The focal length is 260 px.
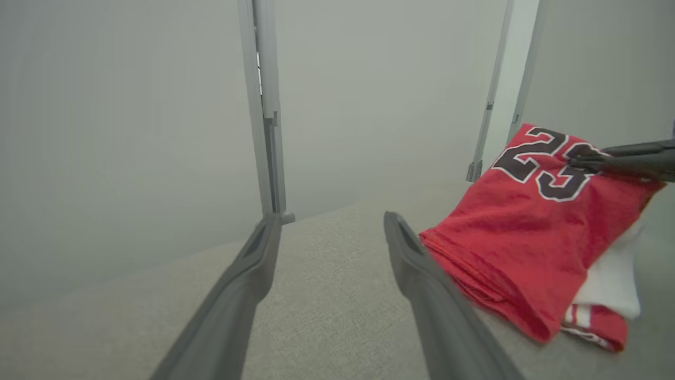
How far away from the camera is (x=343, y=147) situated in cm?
72.9

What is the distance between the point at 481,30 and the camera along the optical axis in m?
0.89

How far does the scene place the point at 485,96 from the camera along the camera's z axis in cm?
105.9

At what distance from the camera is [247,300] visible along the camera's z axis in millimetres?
72

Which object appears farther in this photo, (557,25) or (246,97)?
(557,25)

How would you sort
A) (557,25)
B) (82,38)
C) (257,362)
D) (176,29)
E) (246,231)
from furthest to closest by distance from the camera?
1. (557,25)
2. (246,231)
3. (176,29)
4. (82,38)
5. (257,362)

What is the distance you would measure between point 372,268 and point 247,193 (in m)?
0.42

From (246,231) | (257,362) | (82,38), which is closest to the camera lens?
(257,362)

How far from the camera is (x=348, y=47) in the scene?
632 millimetres

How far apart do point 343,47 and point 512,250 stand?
0.59 meters

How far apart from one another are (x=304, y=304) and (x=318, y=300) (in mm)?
13

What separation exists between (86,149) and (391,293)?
1.692ft

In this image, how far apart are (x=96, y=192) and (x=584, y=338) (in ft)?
2.19

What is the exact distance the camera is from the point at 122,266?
1.592 ft

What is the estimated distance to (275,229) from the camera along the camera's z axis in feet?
0.31

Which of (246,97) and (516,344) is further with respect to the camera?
(246,97)

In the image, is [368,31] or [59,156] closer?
[59,156]

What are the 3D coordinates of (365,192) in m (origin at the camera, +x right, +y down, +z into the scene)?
(0.091, -0.032, 0.841)

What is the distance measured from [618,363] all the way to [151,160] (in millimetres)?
656

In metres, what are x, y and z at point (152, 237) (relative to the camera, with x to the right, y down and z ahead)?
(-0.367, 0.069, 0.505)

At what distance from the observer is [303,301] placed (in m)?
0.23

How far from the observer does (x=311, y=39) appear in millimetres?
576

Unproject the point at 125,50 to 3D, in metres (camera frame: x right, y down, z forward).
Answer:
(-0.339, -0.244, 0.396)
